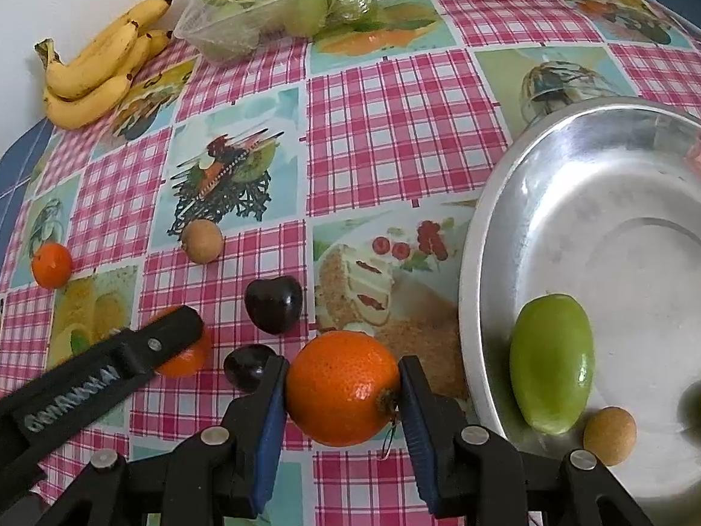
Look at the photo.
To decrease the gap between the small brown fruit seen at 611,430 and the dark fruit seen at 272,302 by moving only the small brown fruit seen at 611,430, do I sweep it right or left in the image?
Left

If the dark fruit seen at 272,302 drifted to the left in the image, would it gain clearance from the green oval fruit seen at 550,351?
Yes

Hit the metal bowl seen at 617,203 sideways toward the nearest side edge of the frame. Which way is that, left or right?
Right

